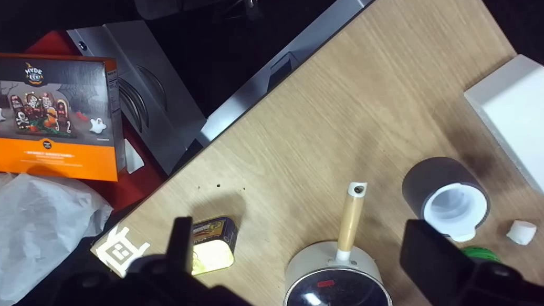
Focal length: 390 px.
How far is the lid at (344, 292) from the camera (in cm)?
59.7
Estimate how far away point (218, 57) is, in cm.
135.6
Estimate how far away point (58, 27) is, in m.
1.408
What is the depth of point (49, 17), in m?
1.399
